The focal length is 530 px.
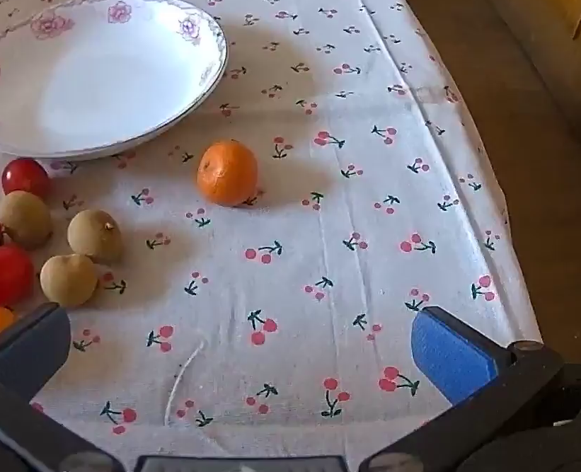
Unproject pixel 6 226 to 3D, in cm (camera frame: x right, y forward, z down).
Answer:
(-14.6, 24.6, -0.2)

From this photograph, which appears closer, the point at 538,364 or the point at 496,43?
the point at 538,364

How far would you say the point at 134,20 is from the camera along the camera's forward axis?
37.1 centimetres

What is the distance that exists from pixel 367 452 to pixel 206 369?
0.08 metres

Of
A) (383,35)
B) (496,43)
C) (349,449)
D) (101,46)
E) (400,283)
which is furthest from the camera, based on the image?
(496,43)

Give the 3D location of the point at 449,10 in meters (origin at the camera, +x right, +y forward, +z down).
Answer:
(0.327, 0.956, -0.443)

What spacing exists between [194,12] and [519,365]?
34.3 cm

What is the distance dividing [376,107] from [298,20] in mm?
128

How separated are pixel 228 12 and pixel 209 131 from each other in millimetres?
155

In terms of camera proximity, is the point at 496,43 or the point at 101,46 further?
the point at 496,43

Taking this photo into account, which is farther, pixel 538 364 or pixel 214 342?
pixel 214 342

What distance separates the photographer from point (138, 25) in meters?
0.37

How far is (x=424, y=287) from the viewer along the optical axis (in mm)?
264

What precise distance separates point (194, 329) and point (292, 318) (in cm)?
4.7

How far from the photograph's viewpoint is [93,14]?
1.209 feet

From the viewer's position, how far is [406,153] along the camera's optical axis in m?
0.32

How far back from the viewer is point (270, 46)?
386 millimetres

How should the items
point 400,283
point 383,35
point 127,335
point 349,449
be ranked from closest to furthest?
point 349,449, point 127,335, point 400,283, point 383,35

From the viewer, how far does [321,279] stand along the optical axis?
26.6 centimetres

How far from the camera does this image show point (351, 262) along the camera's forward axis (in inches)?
10.71

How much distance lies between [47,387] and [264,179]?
0.17 metres

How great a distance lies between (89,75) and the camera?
34.7 cm

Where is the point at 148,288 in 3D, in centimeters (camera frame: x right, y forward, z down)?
(-7.0, 25.7, 2.7)
